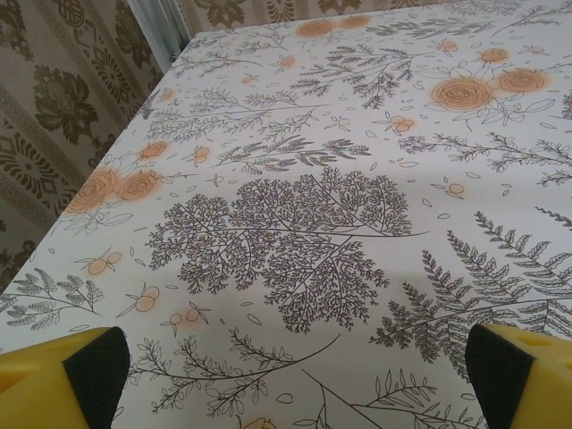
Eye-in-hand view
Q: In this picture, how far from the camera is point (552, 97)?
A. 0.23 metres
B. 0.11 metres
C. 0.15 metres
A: A. 0.23 metres
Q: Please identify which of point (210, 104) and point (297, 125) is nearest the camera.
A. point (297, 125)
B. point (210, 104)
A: A. point (297, 125)
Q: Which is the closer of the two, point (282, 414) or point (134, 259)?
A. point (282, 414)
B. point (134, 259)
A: A. point (282, 414)
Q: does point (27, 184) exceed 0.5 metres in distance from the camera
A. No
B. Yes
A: A. No
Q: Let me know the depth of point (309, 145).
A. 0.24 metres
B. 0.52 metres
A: A. 0.24 metres
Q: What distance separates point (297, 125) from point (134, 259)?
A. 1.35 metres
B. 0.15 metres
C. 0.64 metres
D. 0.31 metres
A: B. 0.15 metres
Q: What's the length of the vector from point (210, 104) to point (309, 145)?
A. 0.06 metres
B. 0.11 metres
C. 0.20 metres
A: B. 0.11 metres
